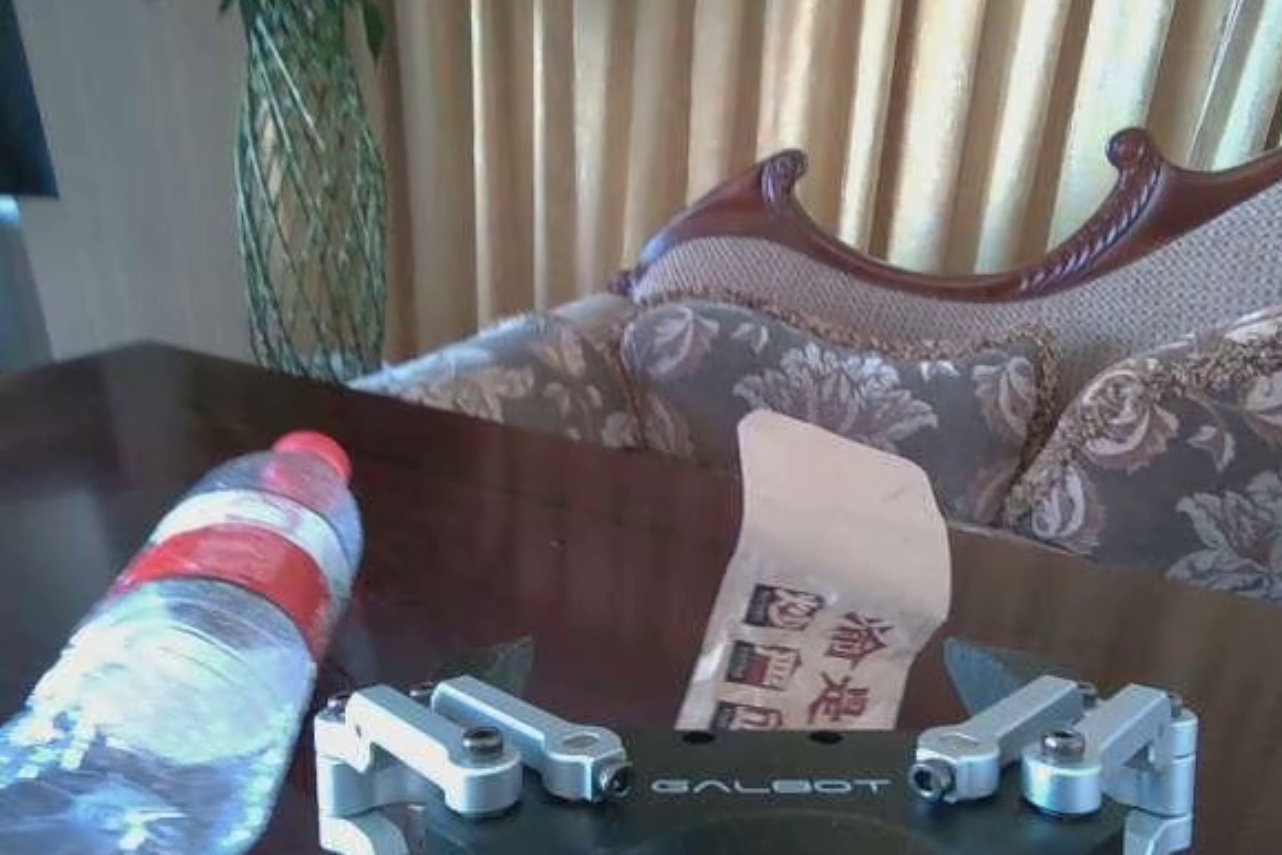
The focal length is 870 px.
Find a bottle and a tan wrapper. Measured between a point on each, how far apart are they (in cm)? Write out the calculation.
Bottle: pixel (145, 754), depth ≈ 18.6 cm
Tan wrapper: pixel (833, 594), depth ≈ 23.2 cm
Difference across the image ≈ 15.9 cm
Depth difference = 23.2 − 18.6 = 4.6 cm
Total distance = √(difference across the image² + depth difference²) = √(15.9² + 4.6²) = 16.6 cm
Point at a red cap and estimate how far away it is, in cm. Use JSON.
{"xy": [313, 444], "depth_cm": 35.3}
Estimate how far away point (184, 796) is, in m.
0.188
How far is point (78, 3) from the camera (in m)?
2.073
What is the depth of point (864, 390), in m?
1.348
